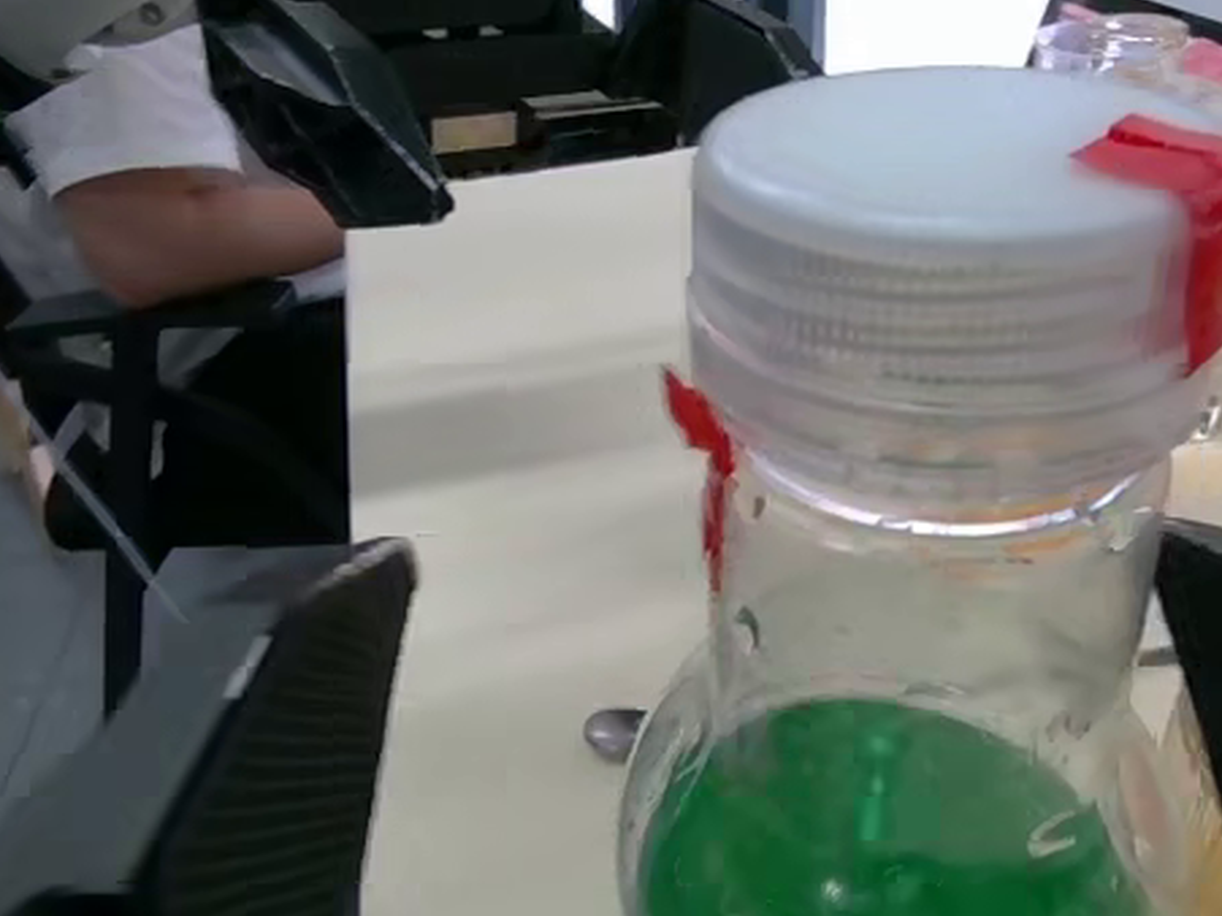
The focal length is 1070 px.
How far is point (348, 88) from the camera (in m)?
0.17
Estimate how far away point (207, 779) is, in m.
0.06
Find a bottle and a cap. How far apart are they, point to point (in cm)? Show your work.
Bottle: at (936, 535), depth ≈ 7.4 cm
Cap: at (936, 310), depth ≈ 6.2 cm
Offset in the image plane ≈ 1.4 cm
Depth offset = 7.4 − 6.2 = 1.2 cm
Straight-line distance = √(offset in the image plane² + depth offset²) = √(1.4² + 1.2²) = 1.8 cm
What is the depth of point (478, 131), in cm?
22.4
